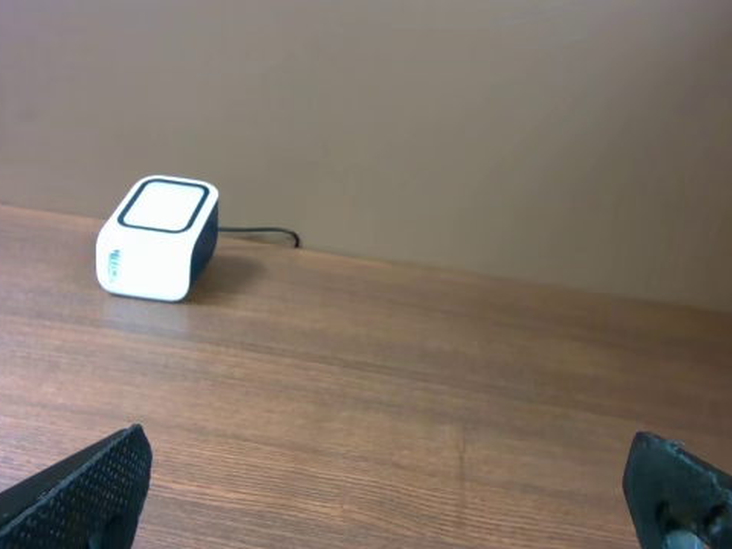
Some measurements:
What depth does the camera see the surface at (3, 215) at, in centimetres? 62.1 cm
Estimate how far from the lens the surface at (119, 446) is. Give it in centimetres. 8.7 cm
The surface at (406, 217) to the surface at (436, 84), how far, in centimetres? 15.9 cm
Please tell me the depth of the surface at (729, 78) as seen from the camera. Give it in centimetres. 51.9 cm
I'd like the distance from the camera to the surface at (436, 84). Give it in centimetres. 54.8 cm
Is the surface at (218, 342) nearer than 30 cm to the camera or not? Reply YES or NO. NO
